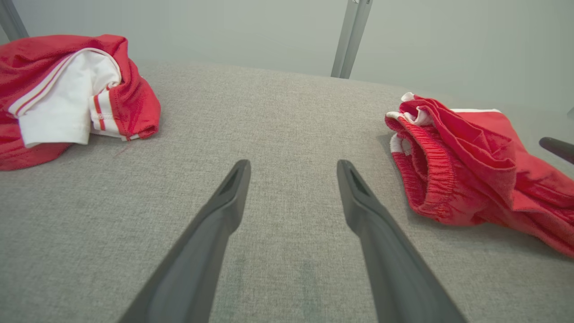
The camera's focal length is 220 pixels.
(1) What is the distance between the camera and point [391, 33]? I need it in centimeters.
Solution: around 65.9 centimetres
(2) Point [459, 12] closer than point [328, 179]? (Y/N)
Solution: N
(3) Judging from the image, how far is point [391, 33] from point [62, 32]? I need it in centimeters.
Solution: around 101.5 centimetres
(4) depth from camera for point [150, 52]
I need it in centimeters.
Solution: around 68.5 centimetres
